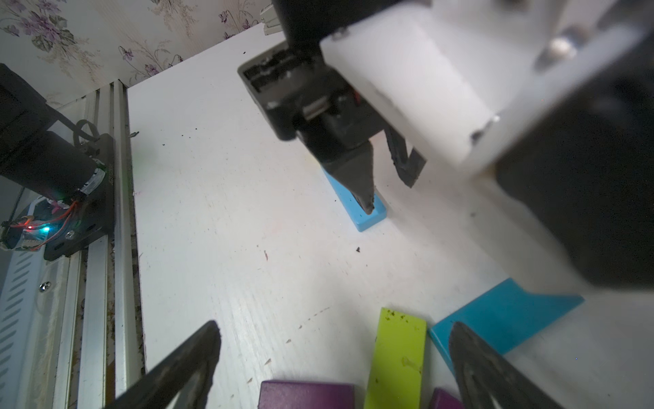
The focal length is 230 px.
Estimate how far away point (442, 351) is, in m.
0.14
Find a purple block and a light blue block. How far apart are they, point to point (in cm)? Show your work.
Purple block: at (282, 394), depth ≈ 14.3 cm
Light blue block: at (507, 314), depth ≈ 14.4 cm
Gap in the image plane ≈ 14.8 cm
Depth gap = 14.4 − 14.3 = 0.1 cm
Straight-line distance = √(gap in the image plane² + depth gap²) = √(14.8² + 0.1²) = 14.8 cm
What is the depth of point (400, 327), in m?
0.15
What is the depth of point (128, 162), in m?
0.33
